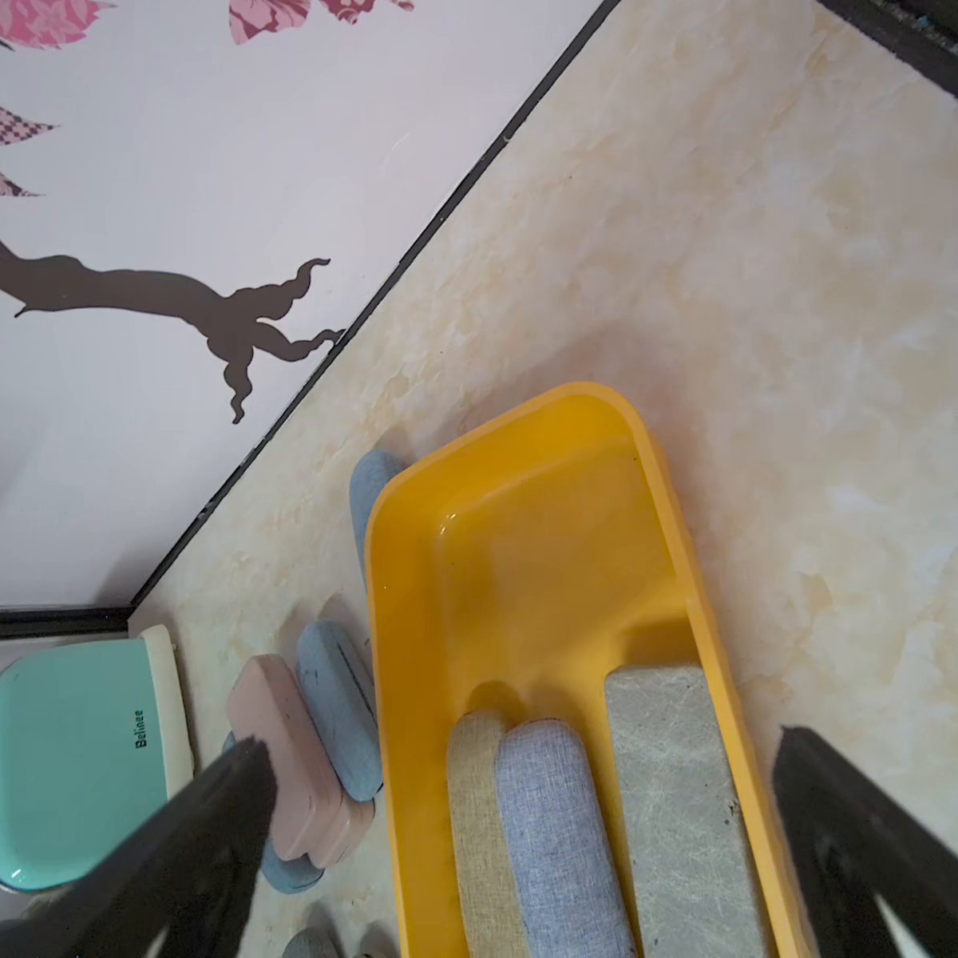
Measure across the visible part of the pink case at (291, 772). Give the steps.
Actual span ~ 17.3 cm
Edges: (252, 658), (317, 846)
Apparent span = sqrt((317 - 252)**2 + (846 - 658)**2) = 199 px
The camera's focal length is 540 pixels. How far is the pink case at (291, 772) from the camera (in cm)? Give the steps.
Distance from the camera = focal length * actual span / apparent span = 540 * 17.3 / 199 = 46.9 cm
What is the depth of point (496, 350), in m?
0.486
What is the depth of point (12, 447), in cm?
59.9
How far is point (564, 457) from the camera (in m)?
0.413
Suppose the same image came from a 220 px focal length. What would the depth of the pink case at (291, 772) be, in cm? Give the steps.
Distance from the camera = focal length * actual span / apparent span = 220 * 17.3 / 199 = 19.1 cm
